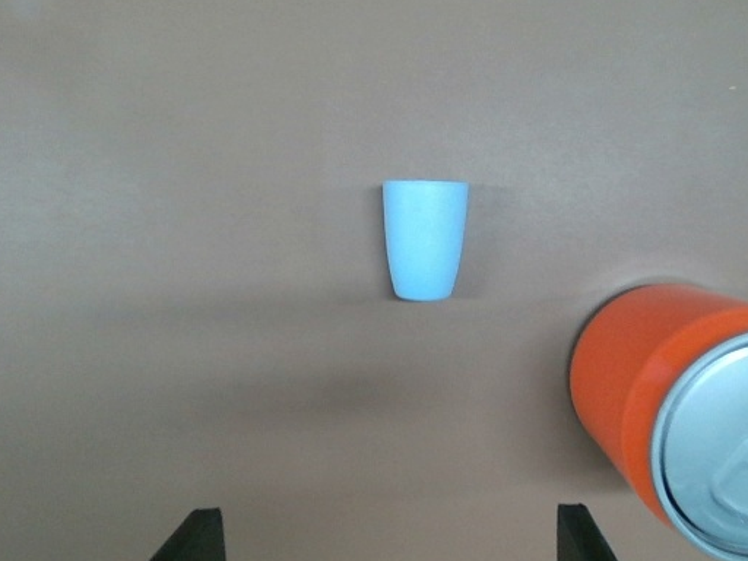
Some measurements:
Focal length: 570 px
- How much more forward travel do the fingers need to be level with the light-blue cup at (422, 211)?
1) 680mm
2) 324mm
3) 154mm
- 2
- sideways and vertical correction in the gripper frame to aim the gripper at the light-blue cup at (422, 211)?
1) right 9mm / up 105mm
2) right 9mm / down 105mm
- 1
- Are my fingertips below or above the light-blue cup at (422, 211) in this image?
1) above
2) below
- 2
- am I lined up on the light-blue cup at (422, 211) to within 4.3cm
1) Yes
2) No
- 2
